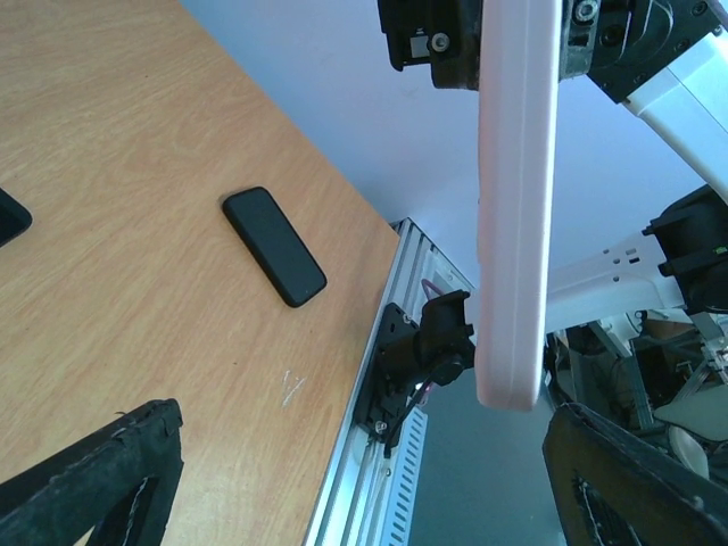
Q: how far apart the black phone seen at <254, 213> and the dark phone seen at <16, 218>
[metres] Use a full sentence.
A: In the real scene, the black phone seen at <254, 213> and the dark phone seen at <16, 218> are separated by 0.231 m, point to point.
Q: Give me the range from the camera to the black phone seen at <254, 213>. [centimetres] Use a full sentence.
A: The black phone seen at <254, 213> has a depth from the camera of 52.2 cm.
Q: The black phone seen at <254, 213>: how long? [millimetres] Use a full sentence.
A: The span of the black phone seen at <254, 213> along its longest direction is 149 mm.
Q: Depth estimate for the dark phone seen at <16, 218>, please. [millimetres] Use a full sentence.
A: The depth of the dark phone seen at <16, 218> is 343 mm.
